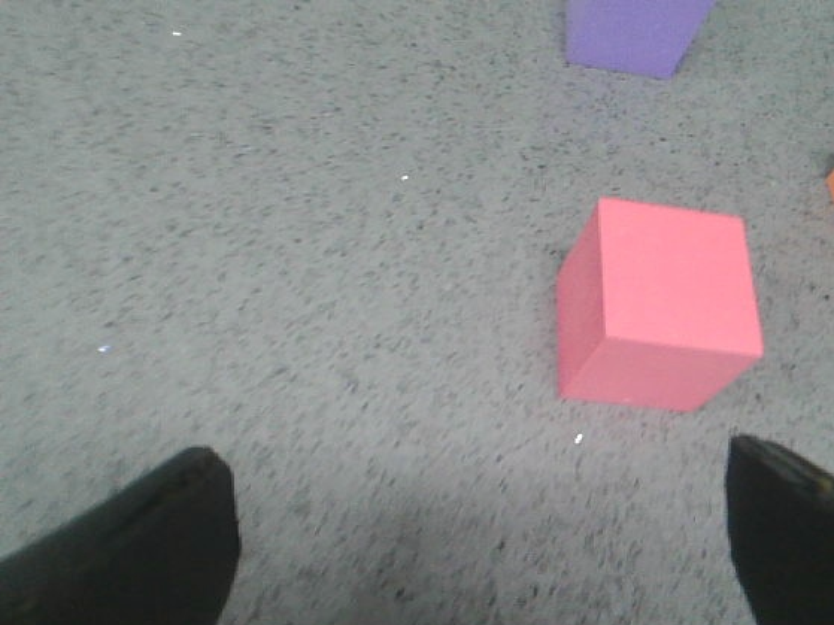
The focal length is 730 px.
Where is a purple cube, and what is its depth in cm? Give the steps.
Location: (628, 36)
Edges: (567, 39), (691, 39)
Size in the image = 691 - 567 = 124 px
Real size ≈ 6.3 cm
Distance = focal length * real size / size in the image = 730 * 6.3 / 124 = 37.1 cm
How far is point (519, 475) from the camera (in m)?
0.290
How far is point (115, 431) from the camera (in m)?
0.268
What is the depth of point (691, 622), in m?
0.278
